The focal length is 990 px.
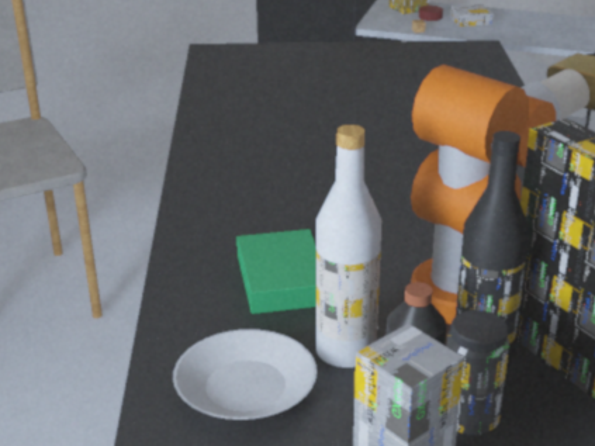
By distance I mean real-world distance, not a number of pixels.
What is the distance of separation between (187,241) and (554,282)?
56.8 cm

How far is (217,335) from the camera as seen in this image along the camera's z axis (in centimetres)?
123.6

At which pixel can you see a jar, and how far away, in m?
(480,367), 1.051 m

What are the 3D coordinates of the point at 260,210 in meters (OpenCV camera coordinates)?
(-0.057, -0.020, 1.560)

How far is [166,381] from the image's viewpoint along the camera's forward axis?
1.196 m

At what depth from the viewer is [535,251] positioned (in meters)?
1.179

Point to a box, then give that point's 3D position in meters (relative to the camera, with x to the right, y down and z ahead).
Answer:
(410, 421), at (0.102, 0.179, 0.887)

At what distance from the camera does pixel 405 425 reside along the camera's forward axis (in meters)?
0.893

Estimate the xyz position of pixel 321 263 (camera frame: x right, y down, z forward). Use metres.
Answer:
(0.028, 0.048, 1.162)

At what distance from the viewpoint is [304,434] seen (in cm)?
111.2

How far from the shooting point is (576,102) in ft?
4.646

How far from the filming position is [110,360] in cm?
264.7

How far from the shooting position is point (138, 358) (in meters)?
1.237

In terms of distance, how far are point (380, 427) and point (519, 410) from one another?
0.283 metres
